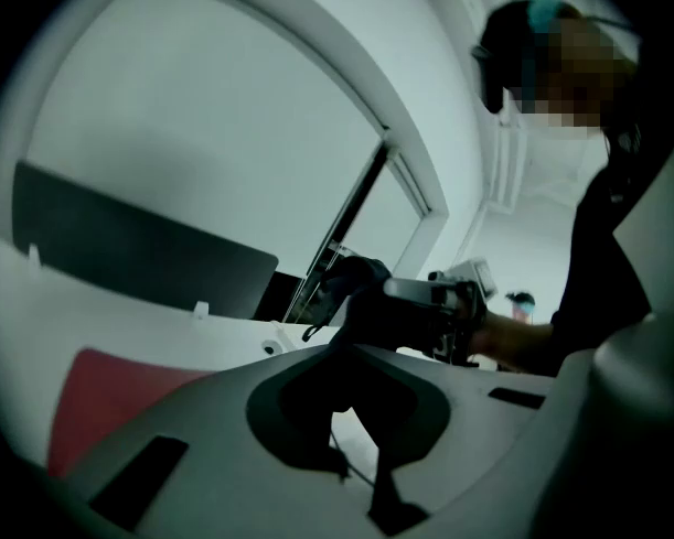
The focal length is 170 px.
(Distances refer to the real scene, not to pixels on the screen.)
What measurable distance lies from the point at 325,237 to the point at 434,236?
2.767 ft

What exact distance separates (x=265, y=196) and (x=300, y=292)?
0.464 metres

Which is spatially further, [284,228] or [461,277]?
[284,228]

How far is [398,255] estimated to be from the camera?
1176 mm

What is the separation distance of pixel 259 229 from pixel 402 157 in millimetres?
779

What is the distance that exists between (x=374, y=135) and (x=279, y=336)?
0.873 m

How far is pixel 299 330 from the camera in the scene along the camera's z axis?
59.2 centimetres

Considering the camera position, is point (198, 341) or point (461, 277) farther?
point (198, 341)

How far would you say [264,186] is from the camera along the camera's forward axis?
45.4 centimetres

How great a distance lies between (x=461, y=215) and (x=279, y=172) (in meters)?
1.495

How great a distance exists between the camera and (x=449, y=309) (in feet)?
0.605

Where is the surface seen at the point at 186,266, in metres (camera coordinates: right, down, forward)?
(-0.340, -0.006, 0.304)

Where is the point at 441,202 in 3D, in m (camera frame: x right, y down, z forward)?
(0.688, -0.442, 0.939)

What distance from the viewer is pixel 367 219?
0.842 meters

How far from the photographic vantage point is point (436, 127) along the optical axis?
1.883 feet

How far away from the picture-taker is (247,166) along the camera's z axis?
1.298 feet

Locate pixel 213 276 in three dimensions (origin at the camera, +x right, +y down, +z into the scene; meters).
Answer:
(-0.301, 0.017, 0.352)

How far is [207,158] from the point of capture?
32.0cm

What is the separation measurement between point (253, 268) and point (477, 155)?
5.914 feet

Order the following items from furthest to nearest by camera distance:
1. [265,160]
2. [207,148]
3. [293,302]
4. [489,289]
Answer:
[293,302] → [265,160] → [207,148] → [489,289]

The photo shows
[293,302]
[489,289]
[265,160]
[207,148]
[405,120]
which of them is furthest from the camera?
[293,302]

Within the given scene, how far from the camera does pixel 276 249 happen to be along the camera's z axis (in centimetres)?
58.2

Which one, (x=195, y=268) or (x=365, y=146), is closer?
(x=195, y=268)
